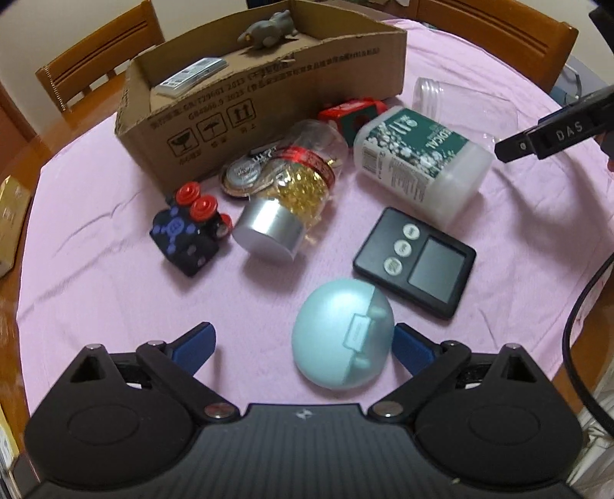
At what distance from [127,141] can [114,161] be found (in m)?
0.141

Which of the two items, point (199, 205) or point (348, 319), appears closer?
point (348, 319)

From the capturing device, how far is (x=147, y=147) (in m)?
0.168

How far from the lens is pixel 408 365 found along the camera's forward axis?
0.385 feet

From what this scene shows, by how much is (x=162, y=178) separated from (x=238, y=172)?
0.061 m

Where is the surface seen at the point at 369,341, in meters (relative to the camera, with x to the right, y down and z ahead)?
(0.031, 0.039, 0.129)

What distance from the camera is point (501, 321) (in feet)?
0.471

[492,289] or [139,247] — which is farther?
[139,247]

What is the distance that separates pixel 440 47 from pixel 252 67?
33.8 centimetres

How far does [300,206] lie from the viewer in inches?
6.08

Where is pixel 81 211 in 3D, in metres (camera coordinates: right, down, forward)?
(-0.231, -0.048, 0.229)

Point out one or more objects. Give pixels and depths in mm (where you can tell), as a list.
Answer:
- green-labelled medical bottle [422,165]: 153 mm
- pale blue egg-shaped case [342,346]: 128 mm
- black timer [415,263]: 160 mm
- gold packet [12,215]
- red toy [353,113]: 181 mm
- box [256,93]: 179 mm

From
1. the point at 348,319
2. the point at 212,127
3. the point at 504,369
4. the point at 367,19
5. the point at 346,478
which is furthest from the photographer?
the point at 367,19

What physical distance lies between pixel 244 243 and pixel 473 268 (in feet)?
0.478

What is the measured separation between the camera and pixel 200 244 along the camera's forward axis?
16.9 centimetres

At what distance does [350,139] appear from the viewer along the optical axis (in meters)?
0.189

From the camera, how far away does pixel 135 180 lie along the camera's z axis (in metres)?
0.234

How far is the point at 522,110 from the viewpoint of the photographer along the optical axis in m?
0.230
